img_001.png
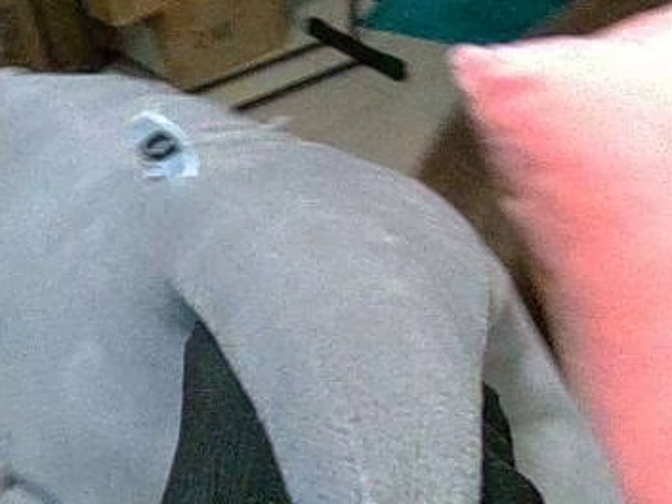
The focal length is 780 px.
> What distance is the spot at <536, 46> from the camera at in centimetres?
Around 43.5 cm
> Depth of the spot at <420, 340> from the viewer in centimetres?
Around 6.9 cm
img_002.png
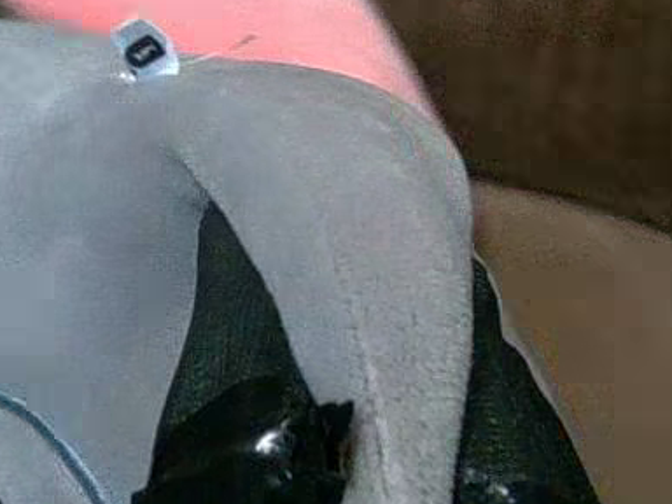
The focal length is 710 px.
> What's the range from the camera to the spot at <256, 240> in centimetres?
Around 7.0 cm
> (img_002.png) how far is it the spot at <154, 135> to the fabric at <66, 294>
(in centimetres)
Around 3.4 cm
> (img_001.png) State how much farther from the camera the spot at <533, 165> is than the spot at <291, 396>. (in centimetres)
Around 35.9 cm
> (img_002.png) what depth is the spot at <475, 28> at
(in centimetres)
Around 60.7 cm
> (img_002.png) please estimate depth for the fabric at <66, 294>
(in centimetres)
Around 11.5 cm
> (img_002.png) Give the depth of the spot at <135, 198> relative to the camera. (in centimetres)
Around 10.3 cm
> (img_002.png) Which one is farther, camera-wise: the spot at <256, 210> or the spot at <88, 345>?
The spot at <88, 345>
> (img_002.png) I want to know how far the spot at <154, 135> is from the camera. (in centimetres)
Around 9.9 cm
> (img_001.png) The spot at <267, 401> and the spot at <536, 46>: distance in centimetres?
Around 40.6 cm
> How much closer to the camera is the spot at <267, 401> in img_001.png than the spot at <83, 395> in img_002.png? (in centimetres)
4.7 cm
